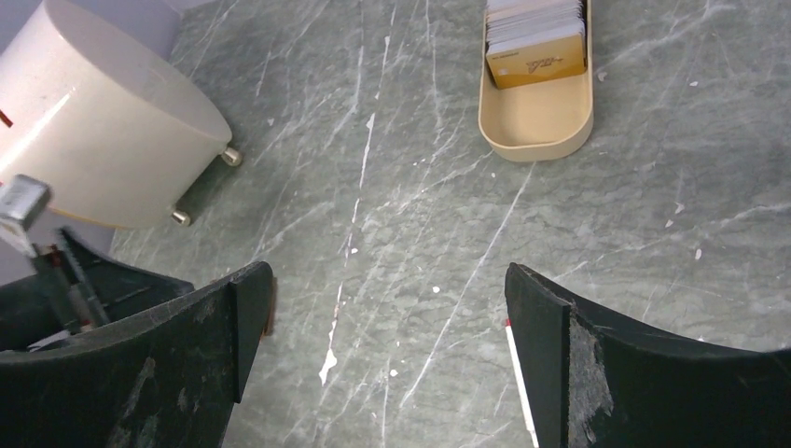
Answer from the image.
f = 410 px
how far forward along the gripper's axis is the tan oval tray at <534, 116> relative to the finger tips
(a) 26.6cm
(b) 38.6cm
a
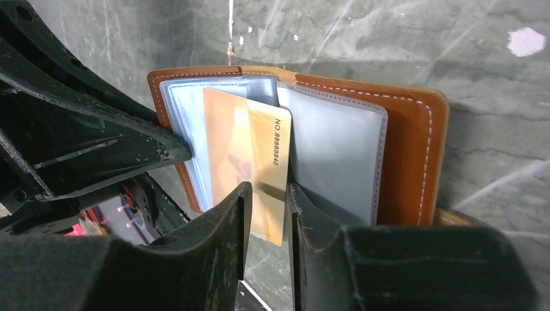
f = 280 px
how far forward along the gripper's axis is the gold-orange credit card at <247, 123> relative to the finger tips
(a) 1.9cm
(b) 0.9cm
a
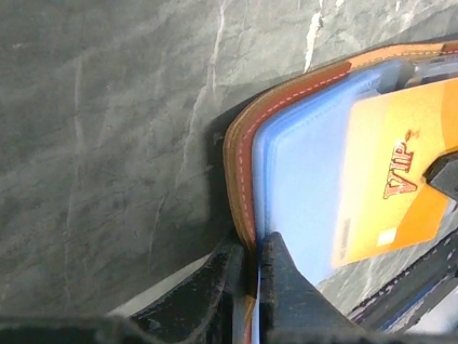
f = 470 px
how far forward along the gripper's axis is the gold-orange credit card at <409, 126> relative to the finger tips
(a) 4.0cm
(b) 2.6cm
a
